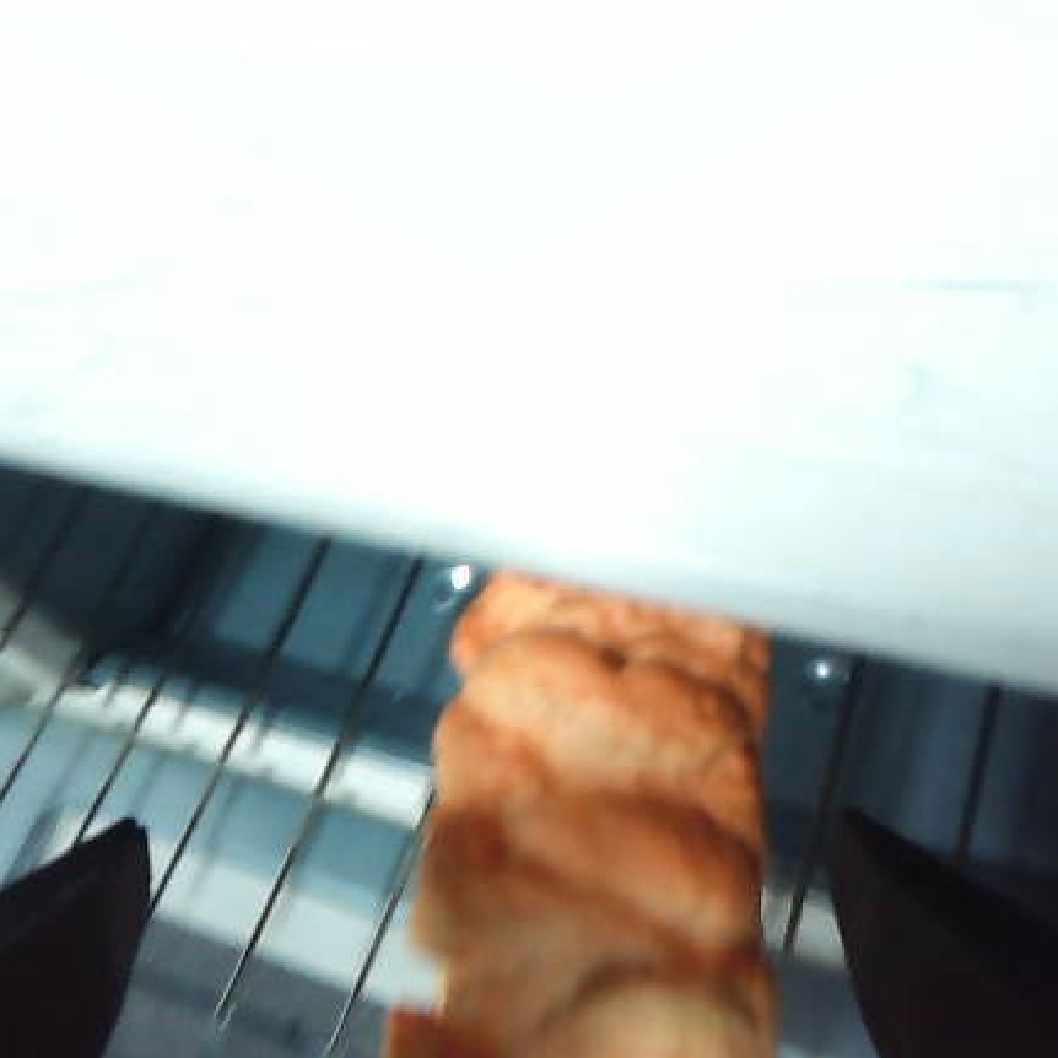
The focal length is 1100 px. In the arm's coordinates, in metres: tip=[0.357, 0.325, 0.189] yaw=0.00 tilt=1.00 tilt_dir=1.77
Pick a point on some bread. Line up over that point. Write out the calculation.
Bread: at (595, 907)
Going straight down, the gripper lands at: (562, 933)
Error right in the image ≈ 0.005 m
Error up in the image ≈ 0.003 m
Image right, in the arm's axes = (cos(yaw), sin(yaw)) = (cos(0.00), sin(0.00)) = (1.000, 0.000)
Image up, in the arm's axes = (-sin(yaw), cos(yaw)) = (0.000, 1.000)
Move = error right × image right + error up × image up = 0.005 × (1.000, 0.000) + 0.003 × (0.000, 1.000) = (0.005, 0.003) m
New position = tip + move = (0.357, 0.325) + (0.005, 0.003) = (0.362, 0.328) m
Distance to move = √(0.005² + 0.003²) = 0.006 m
Lined up before moving (within 0.02 m)? 0.006 < 0.02, so yes
